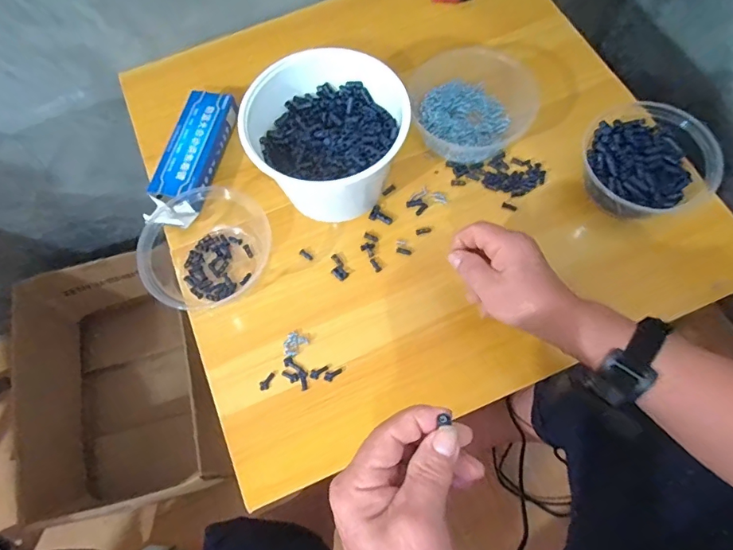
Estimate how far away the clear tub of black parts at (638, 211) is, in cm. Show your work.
Edges: (582, 159), (723, 159)
True size: about 14.9 cm
Size in pixels = 723 - 582 = 141 px
Focal length: about 470 px
Distance = focal length * true size / size in pixels = 470 * 14.9 / 141 = 49.7 cm
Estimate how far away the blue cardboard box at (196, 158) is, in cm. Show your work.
Edges: (217, 93), (163, 224)
True size: about 16.9 cm
Size in pixels = sqrt((217 - 163)^2 + (224 - 93)^2) = 142 px
Distance = focal length * true size / size in pixels = 470 * 16.9 / 142 = 55.9 cm
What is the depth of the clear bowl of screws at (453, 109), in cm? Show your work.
Edges: (411, 105), (539, 105)
True size: about 15.0 cm
Size in pixels = 539 - 411 = 128 px
Distance = focal length * true size / size in pixels = 470 * 15.0 / 128 = 55.1 cm
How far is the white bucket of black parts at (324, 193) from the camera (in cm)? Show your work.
Edges: (330, 46), (330, 223)
True size: about 19.1 cm
Size in pixels = 223 - 46 = 177 px
Distance = focal length * true size / size in pixels = 470 * 19.1 / 177 = 50.7 cm
